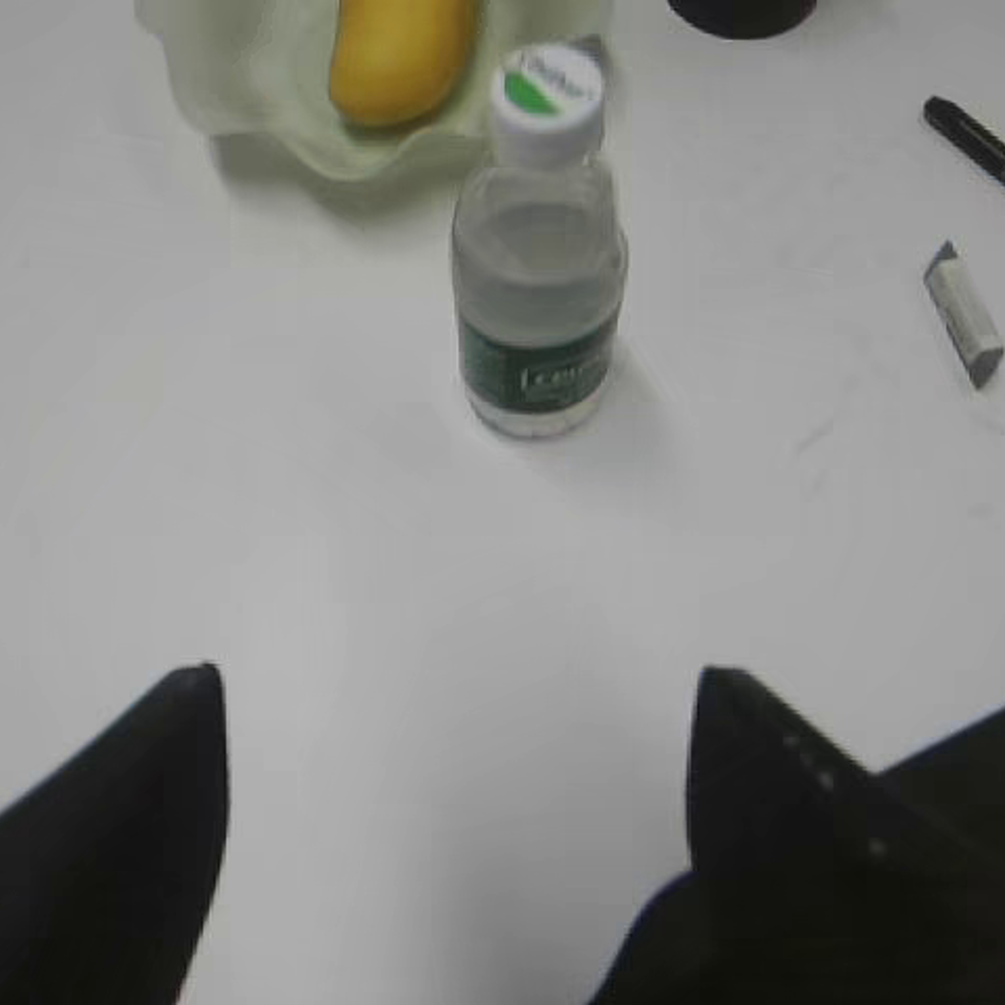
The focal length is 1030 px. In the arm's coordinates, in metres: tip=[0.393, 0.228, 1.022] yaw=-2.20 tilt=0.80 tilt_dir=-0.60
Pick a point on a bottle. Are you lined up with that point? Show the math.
Bottle: pixel (537, 246)
Going straight down, the gripper lands at: (466, 879)
Offset right in the picture ≈ 0.023 m
Offset up in the picture ≈ 0.172 m
Picture right, in the arm's axes = (cos(yaw), sin(yaw)) = (cos(-2.20), sin(-2.20)) = (-0.589, -0.808)
Picture up, in the arm's axes = (-sin(yaw), cos(yaw)) = (0.808, -0.589)
Move = offset right × picture right + offset up × picture up = 0.023 × (-0.589, -0.808) + 0.172 × (0.808, -0.589) = (0.125, -0.120) m
New position = tip + move = (0.393, 0.228) + (0.125, -0.120) = (0.518, 0.108) m
Length of the move = √(0.125² + (-0.120)²) = 0.173 m
Lined up (within 0.02 m)? 0.173 ≥ 0.02, so no
